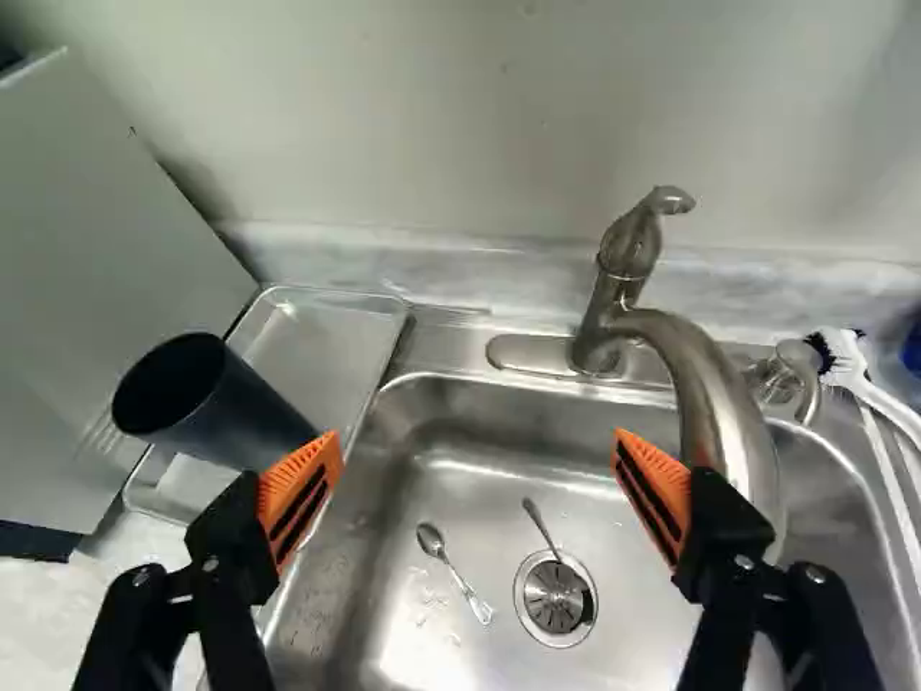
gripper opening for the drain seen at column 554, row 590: 114 millimeters
